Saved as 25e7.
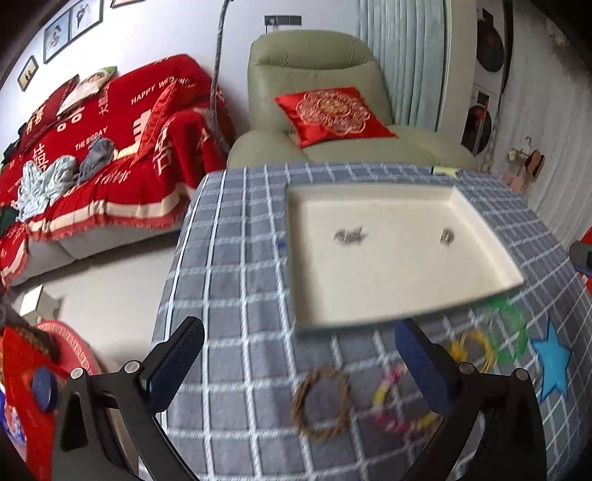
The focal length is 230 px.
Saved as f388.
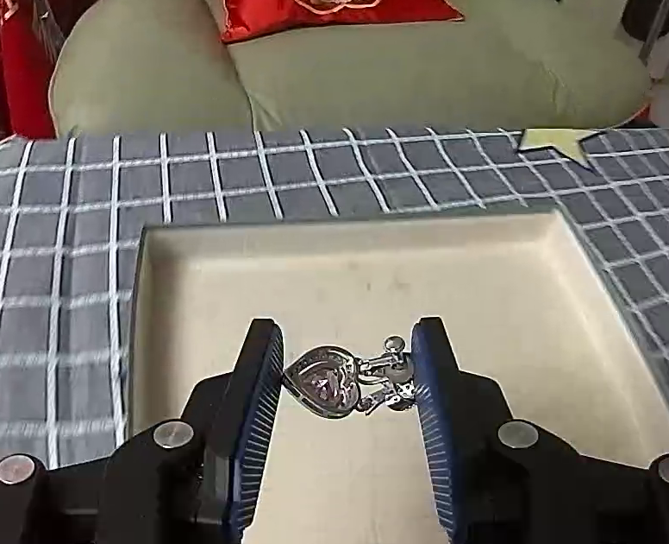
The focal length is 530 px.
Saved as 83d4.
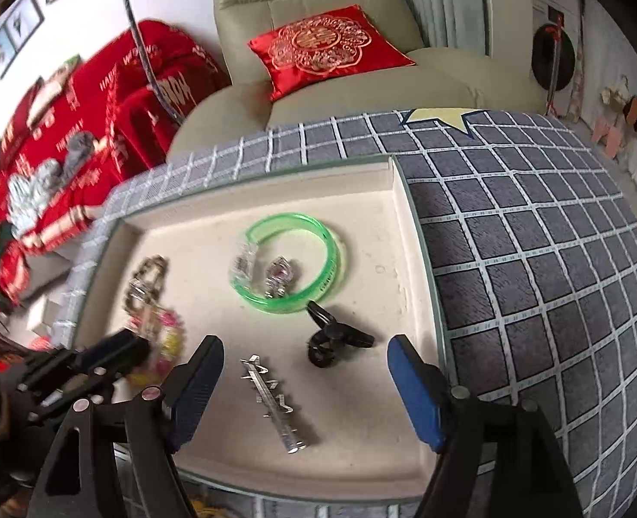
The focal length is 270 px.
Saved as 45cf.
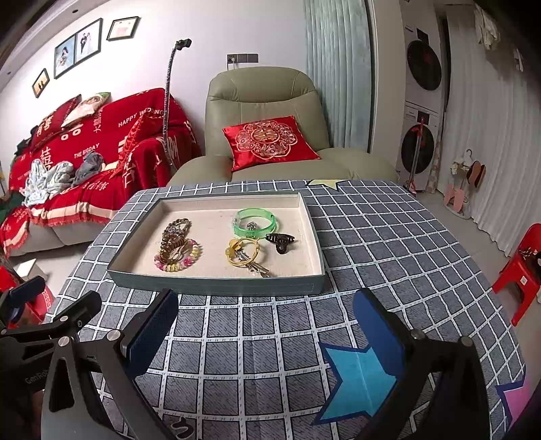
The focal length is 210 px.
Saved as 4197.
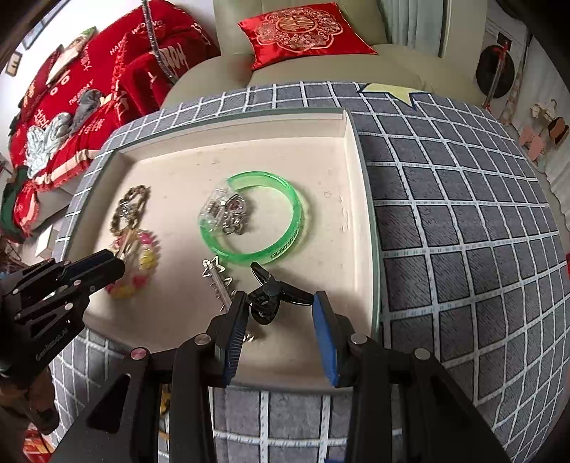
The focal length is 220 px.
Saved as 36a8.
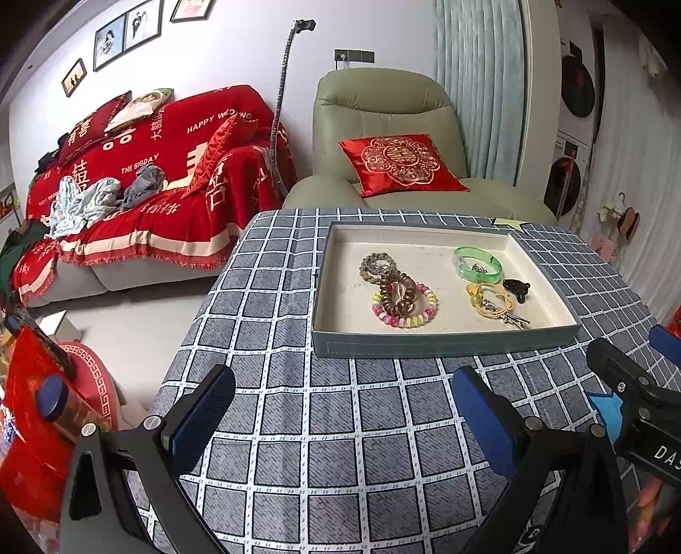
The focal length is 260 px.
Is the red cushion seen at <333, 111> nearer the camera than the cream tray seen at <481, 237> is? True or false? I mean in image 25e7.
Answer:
false
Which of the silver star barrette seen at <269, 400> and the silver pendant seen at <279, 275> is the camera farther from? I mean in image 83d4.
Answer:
the silver pendant
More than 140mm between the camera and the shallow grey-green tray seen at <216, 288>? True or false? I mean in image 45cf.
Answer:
true
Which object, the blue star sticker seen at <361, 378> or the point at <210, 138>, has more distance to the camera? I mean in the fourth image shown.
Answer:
the point at <210, 138>
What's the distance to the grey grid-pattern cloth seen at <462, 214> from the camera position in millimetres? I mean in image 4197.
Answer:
141mm
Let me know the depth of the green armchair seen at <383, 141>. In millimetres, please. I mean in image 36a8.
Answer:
955mm
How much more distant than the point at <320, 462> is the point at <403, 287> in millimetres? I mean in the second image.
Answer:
81mm
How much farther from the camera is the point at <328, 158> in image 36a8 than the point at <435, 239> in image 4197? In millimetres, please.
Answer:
941mm
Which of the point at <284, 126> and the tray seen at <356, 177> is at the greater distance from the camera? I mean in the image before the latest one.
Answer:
the point at <284, 126>
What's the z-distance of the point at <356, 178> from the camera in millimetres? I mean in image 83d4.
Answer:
198mm
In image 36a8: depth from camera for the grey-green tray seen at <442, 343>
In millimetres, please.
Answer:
209mm
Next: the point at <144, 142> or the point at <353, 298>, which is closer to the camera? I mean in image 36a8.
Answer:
the point at <353, 298>
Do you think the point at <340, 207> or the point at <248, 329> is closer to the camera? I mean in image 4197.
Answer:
the point at <248, 329>
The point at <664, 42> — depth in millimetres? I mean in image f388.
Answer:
1744mm
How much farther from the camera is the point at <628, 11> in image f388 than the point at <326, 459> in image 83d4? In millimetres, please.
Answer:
1381mm
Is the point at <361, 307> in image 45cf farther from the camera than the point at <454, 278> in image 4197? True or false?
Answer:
false
